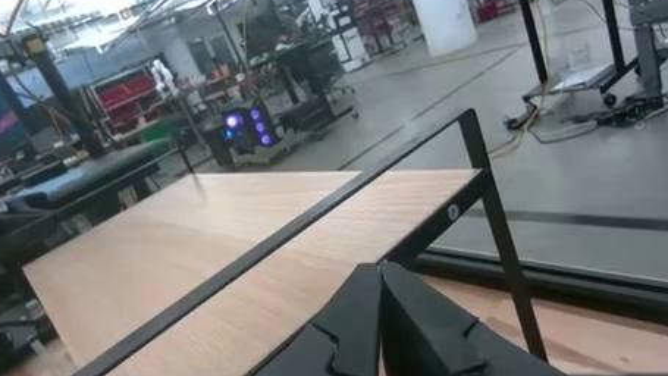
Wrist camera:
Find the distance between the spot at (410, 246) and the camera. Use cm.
It's 21.2 cm away.
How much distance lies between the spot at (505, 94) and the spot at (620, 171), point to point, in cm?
173.5 cm or so.
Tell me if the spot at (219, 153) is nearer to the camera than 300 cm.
no
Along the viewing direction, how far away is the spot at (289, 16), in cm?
It's 466.1 cm away.
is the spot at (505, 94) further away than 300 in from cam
no
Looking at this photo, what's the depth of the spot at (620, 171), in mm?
The spot at (620, 171) sits about 2255 mm away.
